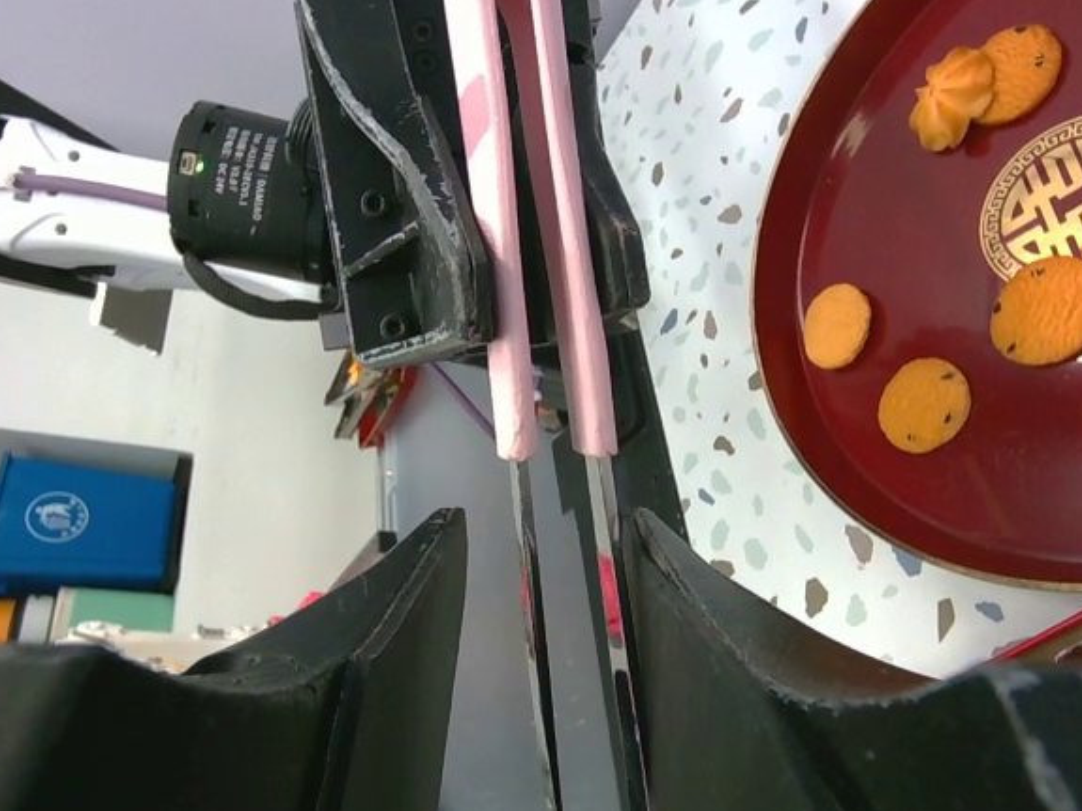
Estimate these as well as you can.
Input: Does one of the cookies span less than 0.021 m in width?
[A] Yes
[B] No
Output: B
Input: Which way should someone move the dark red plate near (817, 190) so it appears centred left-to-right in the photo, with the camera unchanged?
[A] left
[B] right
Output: A
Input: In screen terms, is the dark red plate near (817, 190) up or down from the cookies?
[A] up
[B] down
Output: A
